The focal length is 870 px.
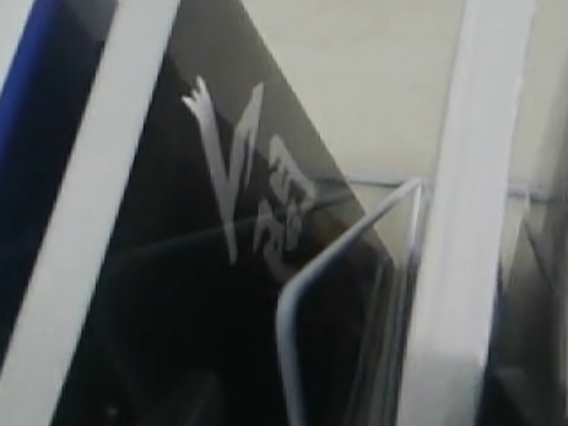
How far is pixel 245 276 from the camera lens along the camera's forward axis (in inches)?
7.50

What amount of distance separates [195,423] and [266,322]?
104mm

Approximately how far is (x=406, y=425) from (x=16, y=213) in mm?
83

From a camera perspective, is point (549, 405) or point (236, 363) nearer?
point (549, 405)

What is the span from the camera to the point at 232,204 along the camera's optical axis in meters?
0.181

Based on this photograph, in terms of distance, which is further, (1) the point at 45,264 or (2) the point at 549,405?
(1) the point at 45,264

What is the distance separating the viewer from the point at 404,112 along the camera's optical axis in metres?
0.355

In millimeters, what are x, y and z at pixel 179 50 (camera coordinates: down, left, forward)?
(-29, 18, 155)

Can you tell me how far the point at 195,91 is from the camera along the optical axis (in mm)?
162

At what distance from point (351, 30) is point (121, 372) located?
0.256m

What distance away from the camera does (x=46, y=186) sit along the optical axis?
169 millimetres

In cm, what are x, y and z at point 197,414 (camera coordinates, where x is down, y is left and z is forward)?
(2.3, 1.0, 10.1)

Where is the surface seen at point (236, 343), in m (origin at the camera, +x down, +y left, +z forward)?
(0.028, 0.010, 0.188)

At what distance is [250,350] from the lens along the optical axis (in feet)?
0.642

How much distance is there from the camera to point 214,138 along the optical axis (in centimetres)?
17.1

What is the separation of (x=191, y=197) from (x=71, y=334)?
0.039m

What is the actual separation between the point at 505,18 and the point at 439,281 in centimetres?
4.7

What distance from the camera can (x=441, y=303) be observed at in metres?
0.124

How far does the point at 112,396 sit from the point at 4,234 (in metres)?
0.037

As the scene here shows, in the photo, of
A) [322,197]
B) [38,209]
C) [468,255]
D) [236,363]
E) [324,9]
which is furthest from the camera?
[324,9]

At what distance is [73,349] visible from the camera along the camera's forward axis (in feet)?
0.438

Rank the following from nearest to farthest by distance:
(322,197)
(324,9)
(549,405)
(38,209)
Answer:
(549,405), (38,209), (322,197), (324,9)

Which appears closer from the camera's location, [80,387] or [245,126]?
[80,387]
